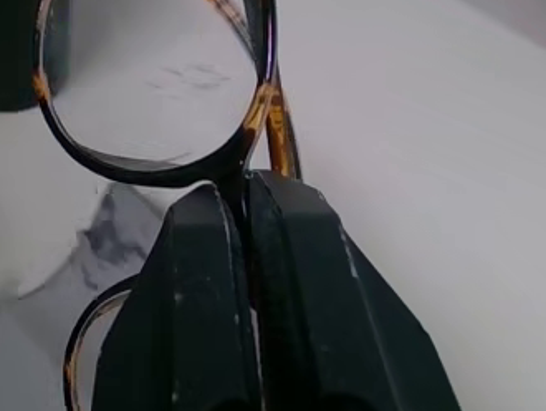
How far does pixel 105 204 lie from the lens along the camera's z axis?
10.15 inches

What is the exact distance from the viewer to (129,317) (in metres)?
0.069

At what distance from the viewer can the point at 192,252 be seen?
7.3 cm

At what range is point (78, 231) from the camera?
0.246 metres

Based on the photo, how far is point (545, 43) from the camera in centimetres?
43.2

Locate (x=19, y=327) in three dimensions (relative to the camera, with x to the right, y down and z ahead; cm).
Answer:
(-8.5, 4.1, 21.4)

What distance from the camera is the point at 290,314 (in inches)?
2.65

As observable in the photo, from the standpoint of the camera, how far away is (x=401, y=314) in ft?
0.233

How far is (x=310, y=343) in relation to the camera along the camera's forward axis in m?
0.063

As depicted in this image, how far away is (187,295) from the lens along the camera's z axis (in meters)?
0.067

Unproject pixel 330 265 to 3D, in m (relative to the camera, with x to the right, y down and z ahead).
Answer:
(0.006, 0.006, 0.071)

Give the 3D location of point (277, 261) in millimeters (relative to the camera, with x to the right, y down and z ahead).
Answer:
(0, 6, 73)

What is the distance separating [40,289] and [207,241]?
0.557 ft
